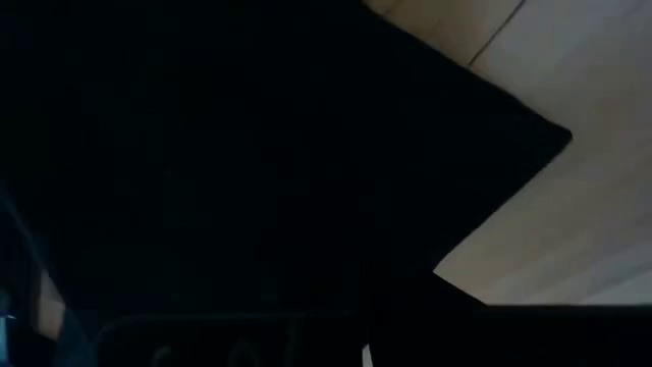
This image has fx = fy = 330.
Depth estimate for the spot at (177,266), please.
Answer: 4.7 inches.
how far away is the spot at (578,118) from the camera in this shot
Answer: 2.8 inches.
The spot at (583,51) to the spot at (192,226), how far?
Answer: 4.7 inches.
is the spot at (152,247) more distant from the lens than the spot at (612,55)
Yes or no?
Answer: Yes.
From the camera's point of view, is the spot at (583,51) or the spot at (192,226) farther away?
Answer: The spot at (192,226).
